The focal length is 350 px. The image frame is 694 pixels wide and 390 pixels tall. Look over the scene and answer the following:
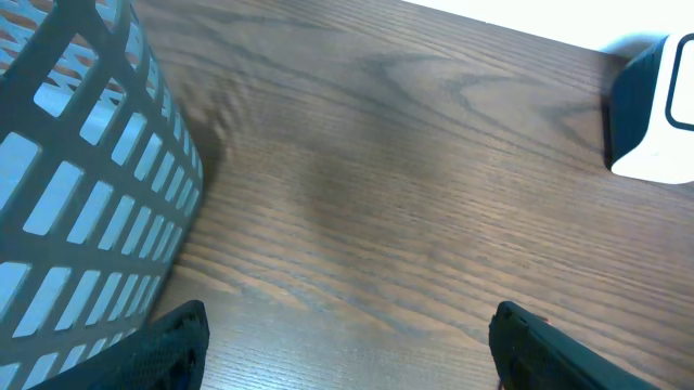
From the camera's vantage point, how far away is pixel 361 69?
1.228ft

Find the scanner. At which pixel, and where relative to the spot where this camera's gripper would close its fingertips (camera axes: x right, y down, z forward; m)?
[662,119], offset (0.280, -0.101, 0.216)

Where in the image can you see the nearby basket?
(157, 98)

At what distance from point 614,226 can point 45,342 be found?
44.0 cm

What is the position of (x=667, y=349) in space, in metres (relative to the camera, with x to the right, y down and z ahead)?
(0.289, 0.140, 0.317)

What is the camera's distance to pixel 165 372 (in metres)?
0.07

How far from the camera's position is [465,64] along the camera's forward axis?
38.8cm

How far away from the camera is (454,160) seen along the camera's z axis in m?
0.35

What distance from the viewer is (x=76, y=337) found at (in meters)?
0.16

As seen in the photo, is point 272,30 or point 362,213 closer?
point 362,213

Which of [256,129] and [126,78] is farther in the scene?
[256,129]

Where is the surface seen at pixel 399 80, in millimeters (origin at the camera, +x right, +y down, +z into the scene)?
(53, -122, 374)

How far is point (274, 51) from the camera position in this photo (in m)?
0.37

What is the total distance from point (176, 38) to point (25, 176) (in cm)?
31.1

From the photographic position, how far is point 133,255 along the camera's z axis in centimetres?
19.5

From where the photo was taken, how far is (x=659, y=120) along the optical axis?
0.31 meters

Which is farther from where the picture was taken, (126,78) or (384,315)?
(384,315)

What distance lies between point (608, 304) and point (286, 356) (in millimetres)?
296

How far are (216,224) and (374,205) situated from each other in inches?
5.67
